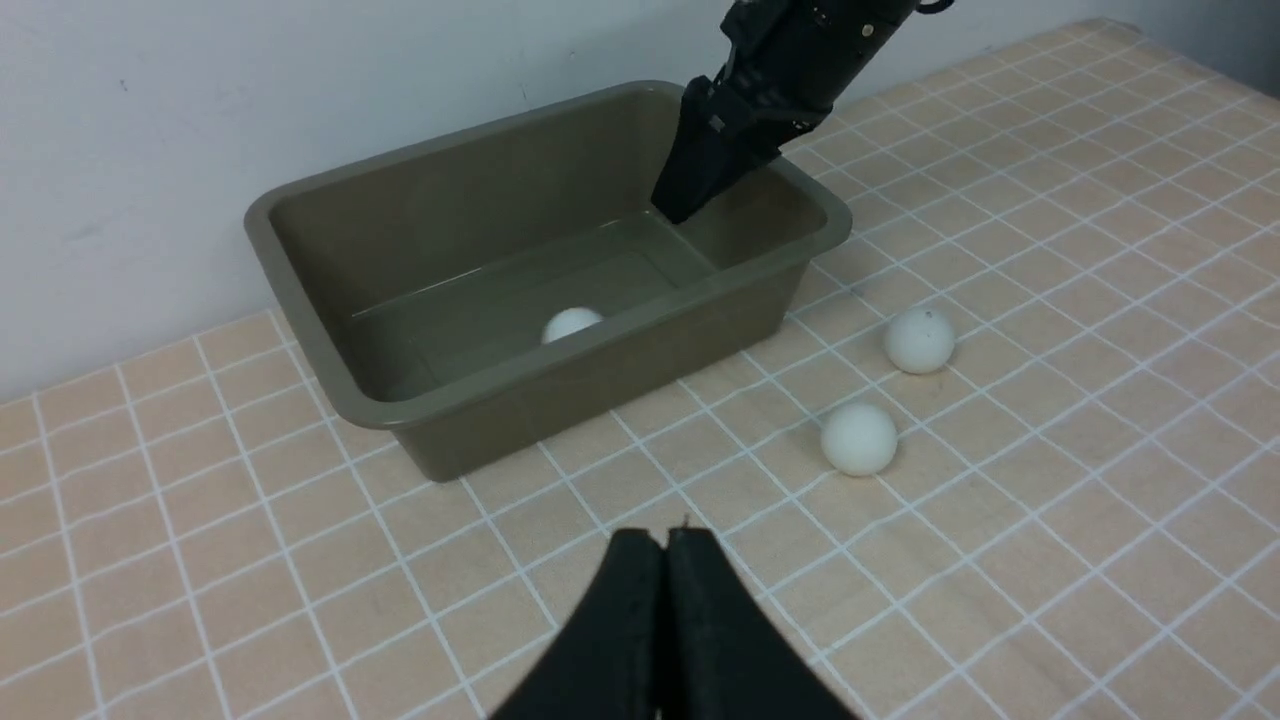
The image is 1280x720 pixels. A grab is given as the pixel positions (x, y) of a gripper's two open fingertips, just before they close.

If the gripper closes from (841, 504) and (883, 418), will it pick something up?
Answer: Yes

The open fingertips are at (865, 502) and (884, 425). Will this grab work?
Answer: Yes

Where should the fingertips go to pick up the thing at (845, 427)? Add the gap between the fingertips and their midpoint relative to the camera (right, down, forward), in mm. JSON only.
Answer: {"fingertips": [[801, 443], [910, 468]], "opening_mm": 60, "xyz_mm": [118, 47, 506]}

